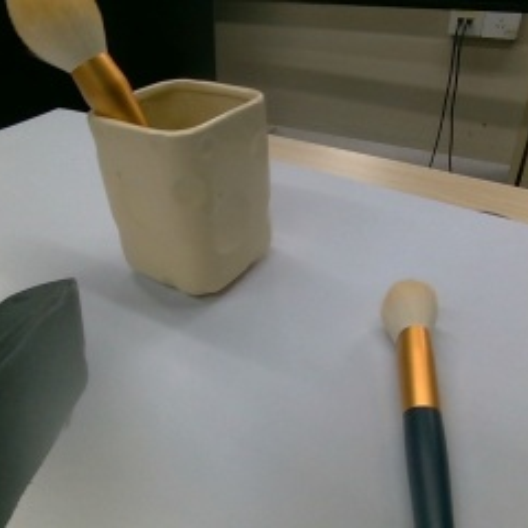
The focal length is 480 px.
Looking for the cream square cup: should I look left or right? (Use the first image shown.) left
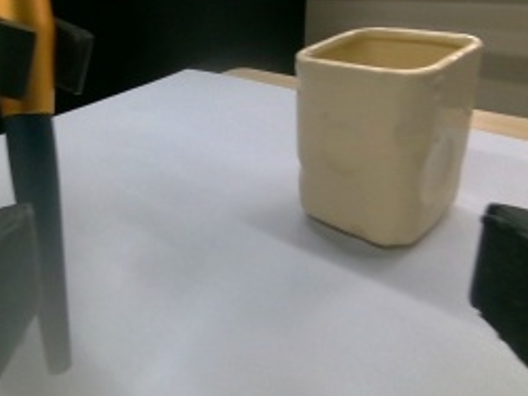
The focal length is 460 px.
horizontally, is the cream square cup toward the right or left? right
